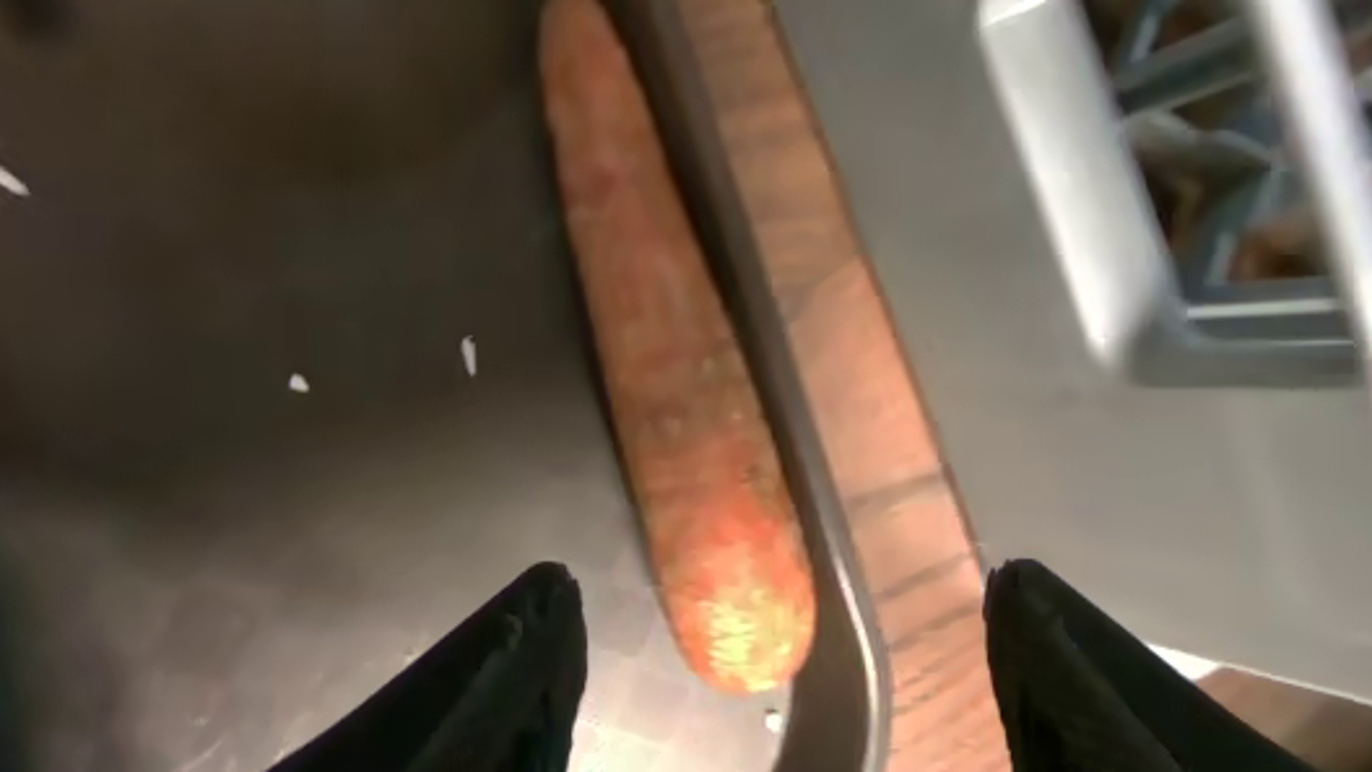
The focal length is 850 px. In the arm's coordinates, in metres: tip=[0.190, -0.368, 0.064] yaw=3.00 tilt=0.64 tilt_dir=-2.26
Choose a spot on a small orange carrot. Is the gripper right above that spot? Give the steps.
Small orange carrot: pixel (682, 437)
Where the gripper would land: (668, 532)
Gap right in the image ≈ 0.002 m
Gap up in the image ≈ 0.015 m
Image right, in the arm's axes = (cos(yaw), sin(yaw)) = (cos(3.00), sin(3.00)) = (-0.990, 0.141)
Image up, in the arm's axes = (-sin(yaw), cos(yaw)) = (-0.141, -0.990)
Move = gap right × image right + gap up × image up = 0.002 × (-0.990, 0.141) + 0.015 × (-0.141, -0.990) = (-0.004, -0.015) m
Goal = tip + move = (0.190, -0.368) + (-0.004, -0.015) = (0.186, -0.383) m
Length of the move = √((-0.004)² + (-0.015)²) = 0.016 m
Lined up (within 0.02 m)? 0.016 < 0.02, so yes
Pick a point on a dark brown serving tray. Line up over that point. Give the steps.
Dark brown serving tray: pixel (250, 230)
Where the gripper would land: (668, 532)
Gap right in the image ≈ -0.067 m
Gap up in the image ≈ 0.049 m
Image right, in the arm's axes = (cos(yaw), sin(yaw)) = (cos(3.00), sin(3.00)) = (-0.990, 0.141)
Image up, in the arm's axes = (-sin(yaw), cos(yaw)) = (-0.141, -0.990)
Move = gap right × image right + gap up × image up = -0.067 × (-0.990, 0.141) + 0.049 × (-0.141, -0.990) = (0.059, -0.058) m
Goal = tip + move = (0.190, -0.368) + (0.059, -0.058) = (0.249, -0.426) m
Length of the move = √(0.059² + (-0.058)²) = 0.083 m
Lined up before the move (within 0.02 m)? 0.083 ≥ 0.02, so no
